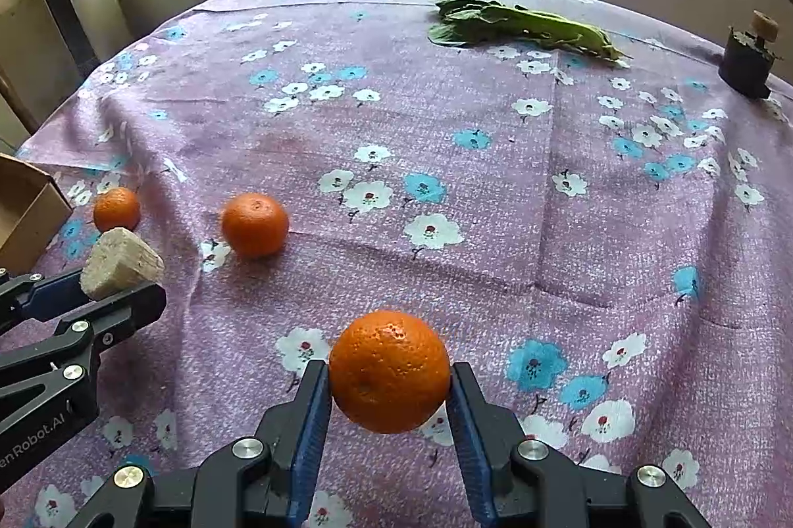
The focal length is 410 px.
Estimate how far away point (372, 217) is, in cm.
21.0
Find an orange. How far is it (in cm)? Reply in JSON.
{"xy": [389, 363], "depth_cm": 10.4}
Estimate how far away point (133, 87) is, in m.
0.371
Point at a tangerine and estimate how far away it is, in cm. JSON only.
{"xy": [118, 206], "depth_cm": 21.4}
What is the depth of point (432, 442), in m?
0.144
